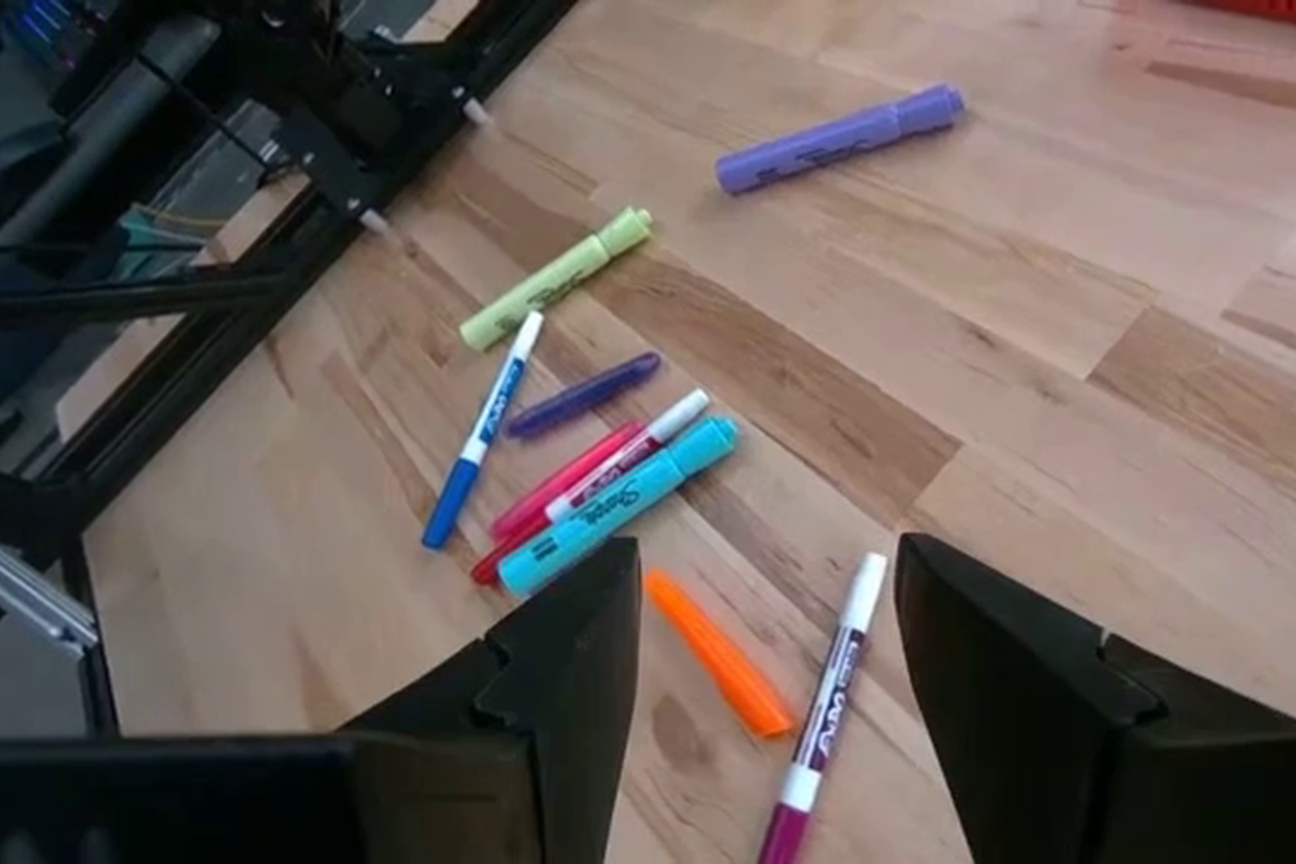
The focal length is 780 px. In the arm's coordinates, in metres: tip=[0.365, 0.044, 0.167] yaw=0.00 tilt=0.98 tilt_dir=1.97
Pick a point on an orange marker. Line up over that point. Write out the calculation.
Orange marker: at (718, 649)
Where the gripper would land: (1018, 731)
Gap right in the picture ~ -0.100 m
Gap up in the picture ~ 0.035 m
Picture right, in the arm's axes = (cos(yaw), sin(yaw)) = (cos(0.00), sin(0.00)) = (1.000, 0.000)
Picture up, in the arm's axes = (-sin(yaw), cos(yaw)) = (0.000, 1.000)
Move = gap right * picture right + gap up * picture up = -0.100 * (1.000, 0.000) + 0.035 * (0.000, 1.000) = (-0.100, 0.035) m
New position = tip + move = (0.365, 0.044) + (-0.100, 0.035) = (0.265, 0.079) m
Length of the move = sqrt((-0.100)**2 + 0.035**2) = 0.106 m
Already lined up (within 0.02 m)? 0.106 >= 0.02, so no
